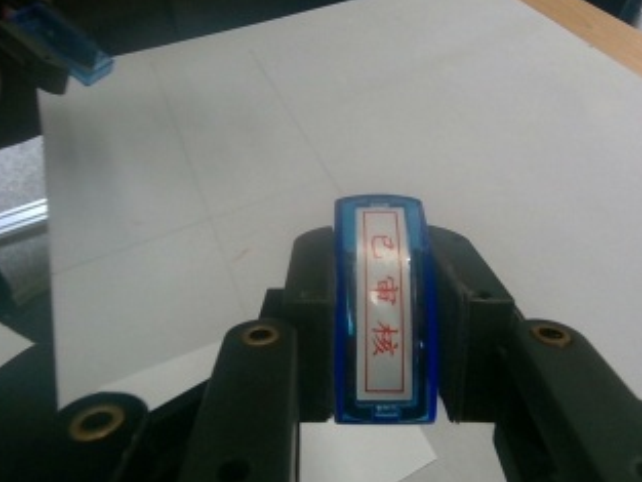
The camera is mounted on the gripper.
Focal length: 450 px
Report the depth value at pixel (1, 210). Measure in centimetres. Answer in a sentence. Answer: The z-distance from the camera to pixel (1, 210) is 133.3 centimetres.
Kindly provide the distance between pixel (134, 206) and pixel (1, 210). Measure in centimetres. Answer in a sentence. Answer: The 3D distance between pixel (134, 206) and pixel (1, 210) comes to 128.8 centimetres.
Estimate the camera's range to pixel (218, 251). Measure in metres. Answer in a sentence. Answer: The estimated depth of pixel (218, 251) from the camera is 0.298 metres.
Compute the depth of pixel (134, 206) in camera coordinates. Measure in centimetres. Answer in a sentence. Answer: The estimated depth of pixel (134, 206) from the camera is 32.8 centimetres.
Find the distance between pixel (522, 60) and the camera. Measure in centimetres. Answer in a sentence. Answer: Looking through the camera, pixel (522, 60) is about 40.7 centimetres away.
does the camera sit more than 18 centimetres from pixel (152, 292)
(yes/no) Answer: Yes
